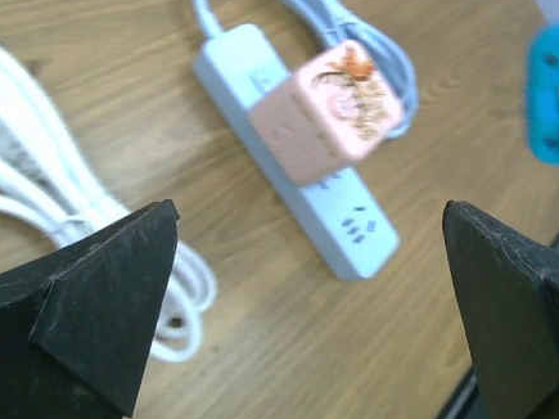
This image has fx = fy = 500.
jaw tip to the pink plug distance: 113 mm
jaw tip to the pale blue power strip at pixel (239, 67) distance: 171 mm
